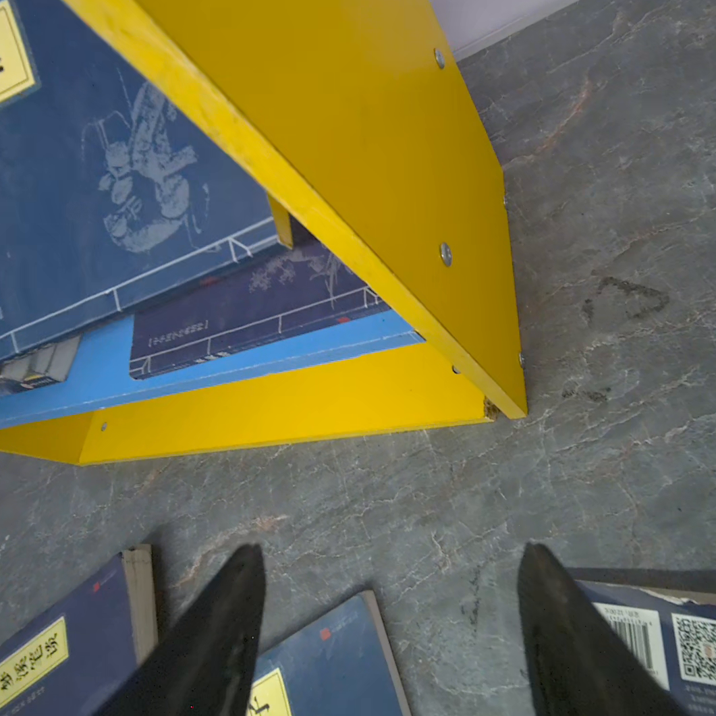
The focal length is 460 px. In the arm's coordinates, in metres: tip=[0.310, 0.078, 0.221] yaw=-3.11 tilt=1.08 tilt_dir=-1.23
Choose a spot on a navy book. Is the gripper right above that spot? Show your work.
Navy book: at (2, 183)
Spot straight below the gripper: (573, 582)
Error right in the picture ≈ -0.134 m
Error up in the picture ≈ 0.123 m
Picture right, in the arm's axes = (cos(yaw), sin(yaw)) = (cos(-3.11), sin(-3.11)) = (-1.000, -0.032)
Picture up, in the arm's axes = (-sin(yaw), cos(yaw)) = (0.032, -1.000)
Move = error right · picture right + error up · picture up = -0.134 · (-1.000, -0.032) + 0.123 · (0.032, -1.000) = (0.138, -0.119) m
Goal = tip + move = (0.310, 0.078) + (0.138, -0.119) = (0.448, -0.041) m
Length of the move = √(0.138² + (-0.119)²) = 0.182 m
Lined up (within 0.02 m)? 0.182 ≥ 0.02, so no
